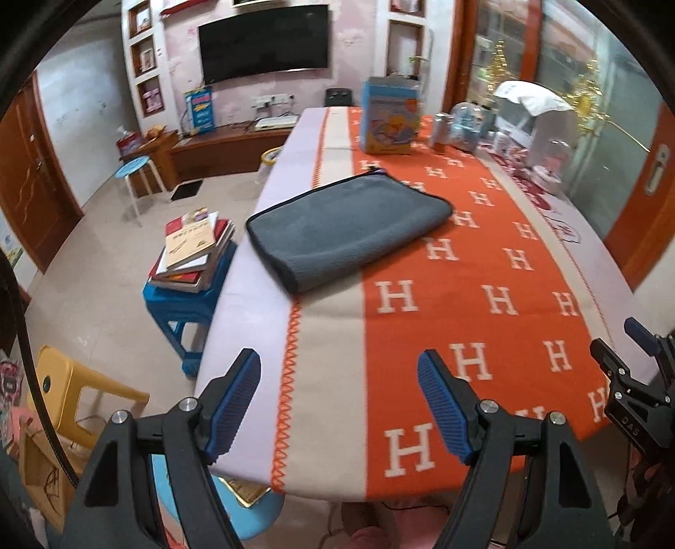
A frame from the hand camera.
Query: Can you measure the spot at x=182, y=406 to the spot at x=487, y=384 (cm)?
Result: 27.5 centimetres
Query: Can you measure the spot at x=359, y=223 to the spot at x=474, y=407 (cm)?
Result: 32.1 centimetres
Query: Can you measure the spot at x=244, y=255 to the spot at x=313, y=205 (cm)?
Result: 13.6 centimetres
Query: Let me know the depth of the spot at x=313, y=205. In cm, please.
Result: 39.7 centimetres
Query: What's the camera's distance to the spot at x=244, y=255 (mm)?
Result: 342 millimetres
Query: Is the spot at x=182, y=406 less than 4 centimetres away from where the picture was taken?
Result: no
